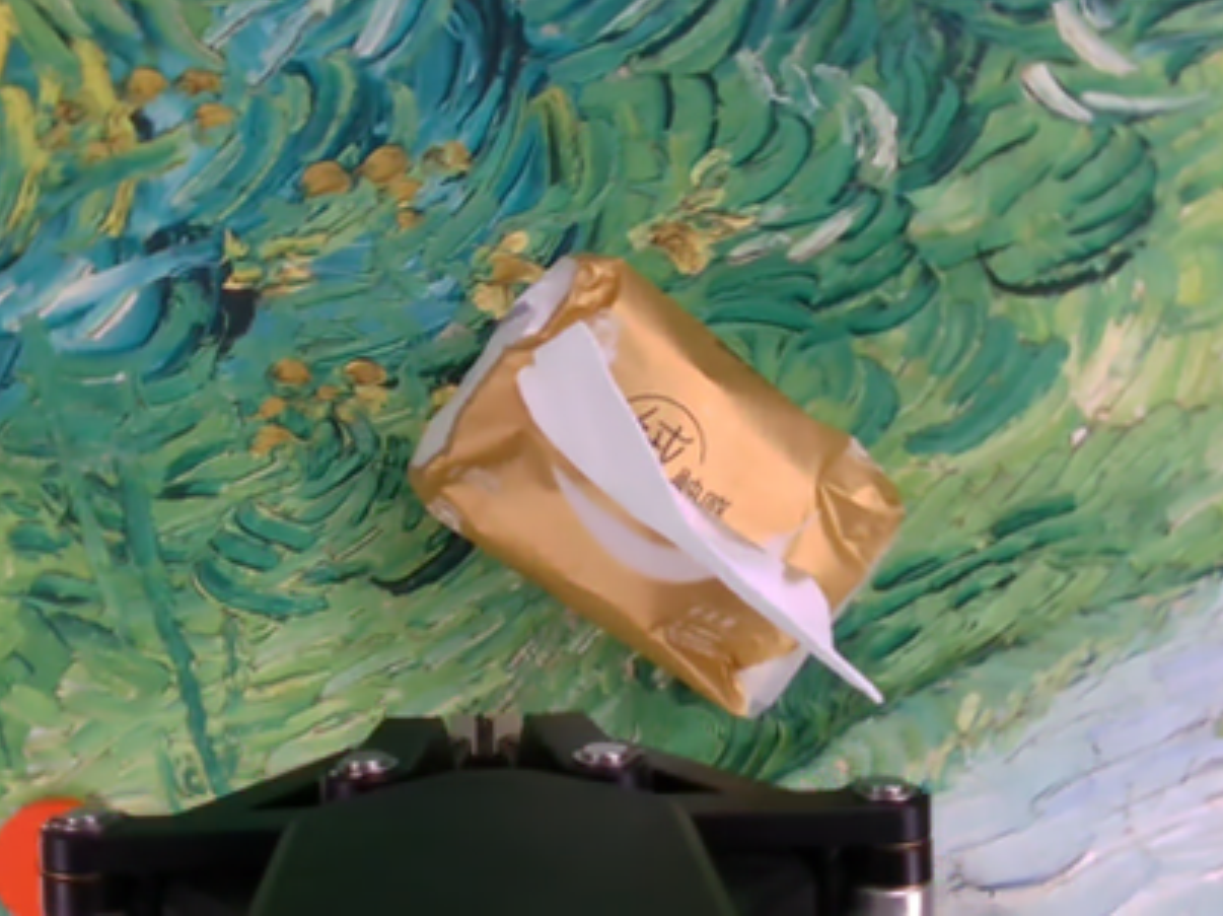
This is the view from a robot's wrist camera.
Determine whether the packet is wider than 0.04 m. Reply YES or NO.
YES.
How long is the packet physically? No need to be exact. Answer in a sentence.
Physically, the packet is about 0.13 m in length.
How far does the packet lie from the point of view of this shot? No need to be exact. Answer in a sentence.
Looking through the camera, the packet is about 0.36 m away.
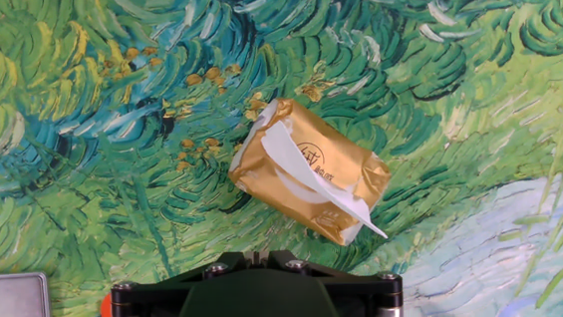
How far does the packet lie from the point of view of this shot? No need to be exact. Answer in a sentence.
Looking through the camera, the packet is about 0.35 m away.
